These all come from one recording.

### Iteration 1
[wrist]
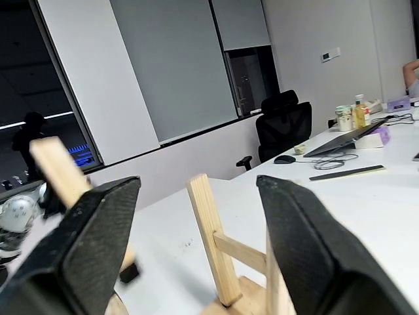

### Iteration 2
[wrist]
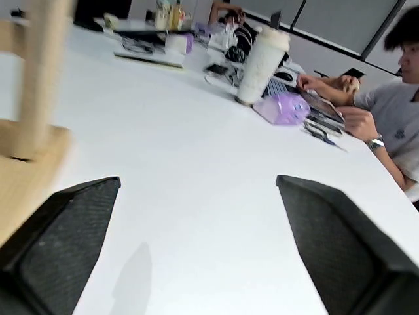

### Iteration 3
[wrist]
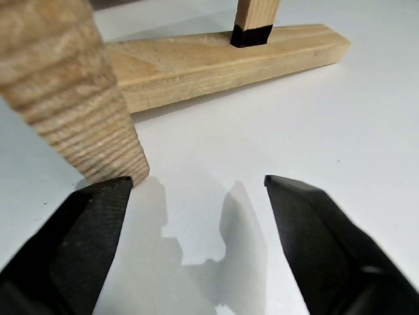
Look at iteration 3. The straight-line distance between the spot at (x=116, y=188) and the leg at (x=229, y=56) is 111 millimeters.
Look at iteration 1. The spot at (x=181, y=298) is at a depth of 389 millimeters.
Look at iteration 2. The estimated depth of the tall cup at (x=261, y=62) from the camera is 483 millimeters.
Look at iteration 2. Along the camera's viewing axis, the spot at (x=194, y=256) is 199 millimeters out.
